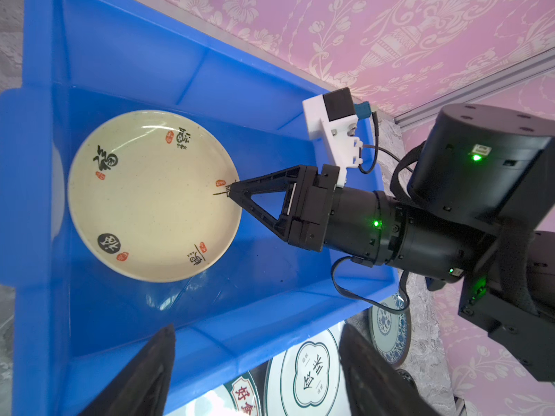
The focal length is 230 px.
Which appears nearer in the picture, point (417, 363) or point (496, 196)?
point (496, 196)

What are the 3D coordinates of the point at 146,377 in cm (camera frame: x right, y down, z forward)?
(-4.1, 4.9, 6.9)

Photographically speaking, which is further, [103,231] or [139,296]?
[139,296]

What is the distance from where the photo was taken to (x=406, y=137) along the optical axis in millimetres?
749

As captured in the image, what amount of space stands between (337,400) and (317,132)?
34.9 centimetres

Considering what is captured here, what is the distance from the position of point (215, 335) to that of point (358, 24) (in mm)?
460

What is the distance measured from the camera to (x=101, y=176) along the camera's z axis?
0.18 metres

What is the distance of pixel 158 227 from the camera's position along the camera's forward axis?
0.693ft

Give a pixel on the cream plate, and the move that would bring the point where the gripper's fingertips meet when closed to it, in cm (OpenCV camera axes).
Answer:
(150, 194), offset (-11.2, -6.2, 11.7)

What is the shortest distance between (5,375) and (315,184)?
0.26 meters

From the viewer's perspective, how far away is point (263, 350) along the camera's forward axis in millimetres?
173

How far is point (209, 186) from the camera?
25.4 cm

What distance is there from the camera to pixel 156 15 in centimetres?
15.8

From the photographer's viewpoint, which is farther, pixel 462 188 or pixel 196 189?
pixel 196 189

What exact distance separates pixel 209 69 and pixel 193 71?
0.01 meters

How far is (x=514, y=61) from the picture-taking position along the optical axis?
1.825 feet

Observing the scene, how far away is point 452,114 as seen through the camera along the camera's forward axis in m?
0.15

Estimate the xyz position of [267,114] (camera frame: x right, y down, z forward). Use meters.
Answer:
(-0.014, -0.113, 0.297)

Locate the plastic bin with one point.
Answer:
(31, 216)
